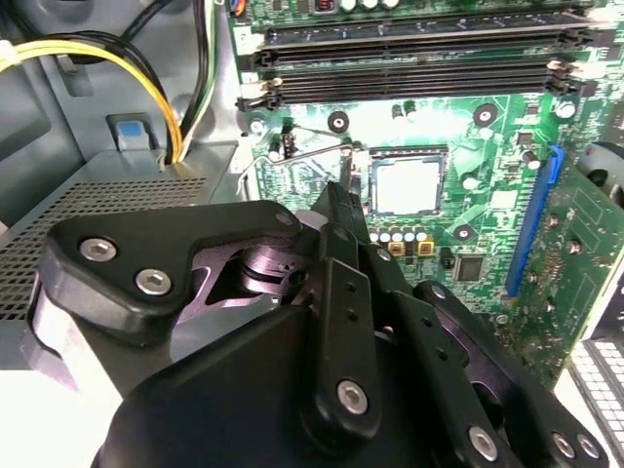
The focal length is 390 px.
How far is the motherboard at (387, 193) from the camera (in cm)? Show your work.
Physical size ≈ 18.5 cm
Edges: (248, 193), (607, 193)
Size in the image = 607 - 248 = 359 px
Distance = focal length * physical size / size in the image = 390 * 18.5 / 359 = 20.1 cm
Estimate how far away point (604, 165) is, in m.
0.17
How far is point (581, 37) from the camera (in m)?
0.16
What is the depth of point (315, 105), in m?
0.20
